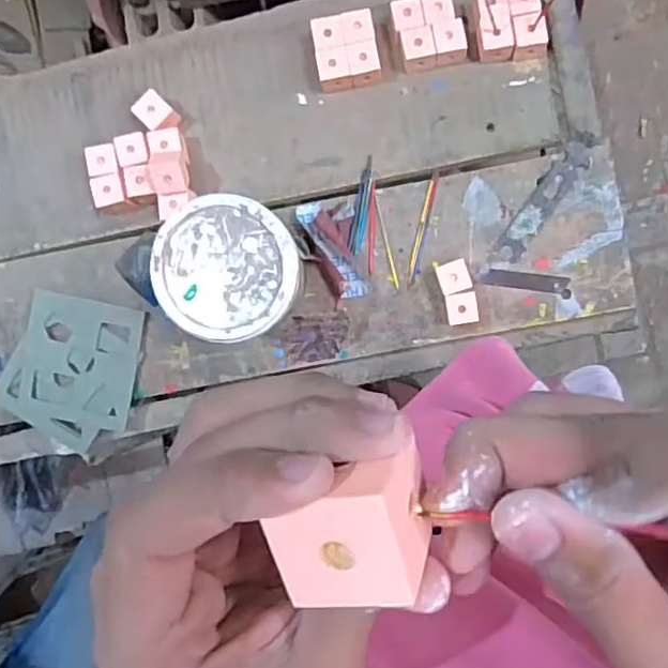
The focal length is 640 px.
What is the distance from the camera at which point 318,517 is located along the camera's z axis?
13.7cm

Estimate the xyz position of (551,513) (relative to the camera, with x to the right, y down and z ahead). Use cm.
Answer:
(4.8, 3.9, 13.1)

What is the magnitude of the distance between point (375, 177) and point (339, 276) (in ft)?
0.372

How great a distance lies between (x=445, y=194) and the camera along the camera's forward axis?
0.679m

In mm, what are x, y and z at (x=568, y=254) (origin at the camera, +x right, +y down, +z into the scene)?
(256, -83, 660)

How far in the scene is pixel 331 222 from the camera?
0.669 metres

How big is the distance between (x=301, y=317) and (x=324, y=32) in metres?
0.290

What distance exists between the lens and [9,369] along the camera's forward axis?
29.48 inches

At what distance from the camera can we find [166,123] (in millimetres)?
698

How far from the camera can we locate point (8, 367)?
75.0 cm

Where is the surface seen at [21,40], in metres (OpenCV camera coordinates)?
(-0.518, -0.497, 1.183)

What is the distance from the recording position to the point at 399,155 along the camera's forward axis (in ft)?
2.237

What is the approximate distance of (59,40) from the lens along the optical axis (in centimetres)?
119.0

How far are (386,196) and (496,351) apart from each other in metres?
0.244

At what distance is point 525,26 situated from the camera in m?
0.643
